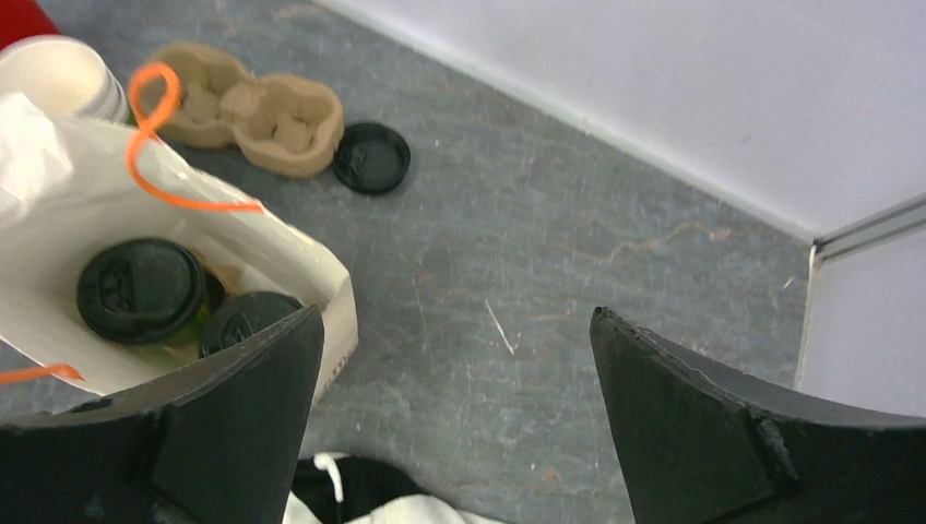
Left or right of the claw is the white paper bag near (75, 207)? Left
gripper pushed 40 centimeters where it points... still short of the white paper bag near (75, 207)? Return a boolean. False
